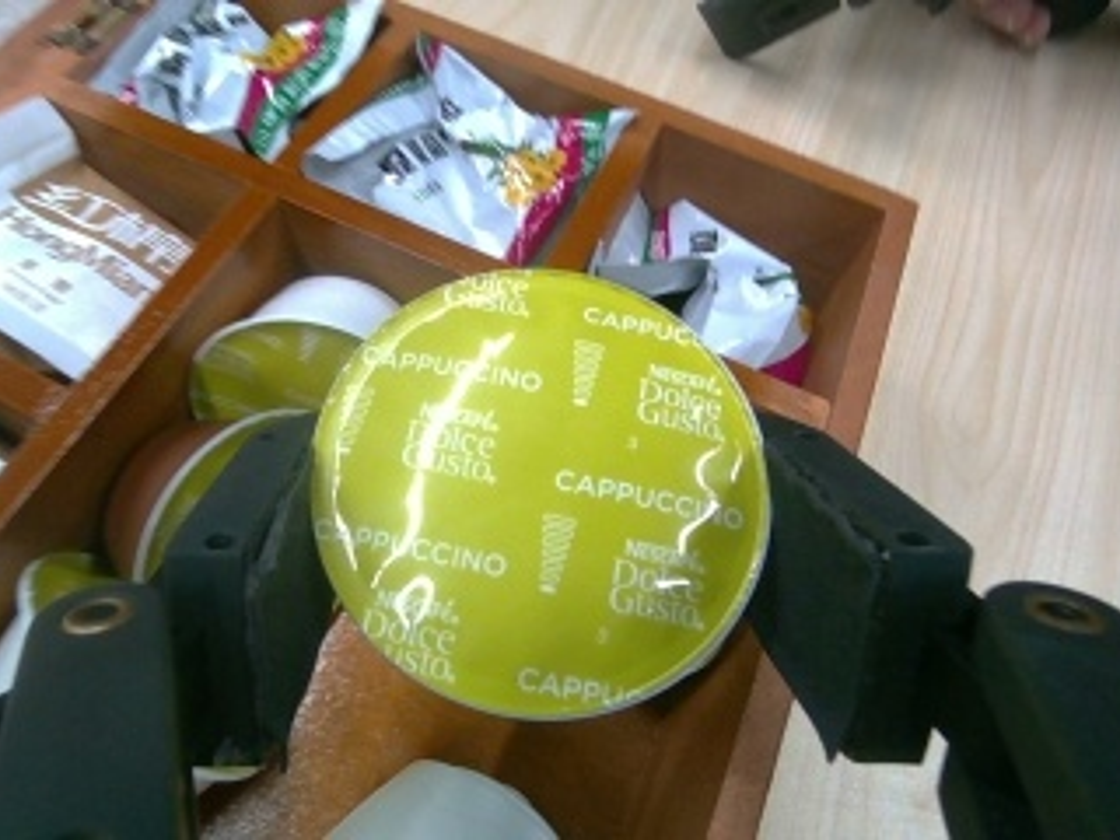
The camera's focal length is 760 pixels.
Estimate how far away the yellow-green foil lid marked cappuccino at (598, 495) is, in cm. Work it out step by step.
Actual span ≈ 5.0 cm
Edge pixels: (316, 495), (764, 495)
Apparent span = 764 − 316 = 448 px
Distance from the camera = focal length × actual span ÷ apparent span = 760 × 5.0 ÷ 448 = 8.5 cm
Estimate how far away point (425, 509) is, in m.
0.083
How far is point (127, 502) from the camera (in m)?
0.137
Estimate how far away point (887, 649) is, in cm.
6.8
